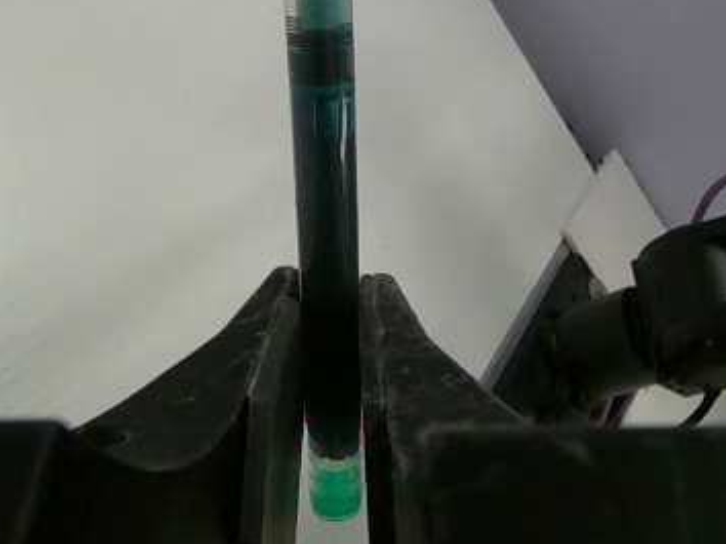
How far is it from the green pen at pixel [318, 105] over to the spot at pixel [294, 386]? -> 4.1cm
Give the depth of the green pen at pixel [318, 105] relative to the camera. -> 11.4cm
The spot at pixel [97, 134] nearer to the lens than the spot at pixel [712, 237]? -> Yes
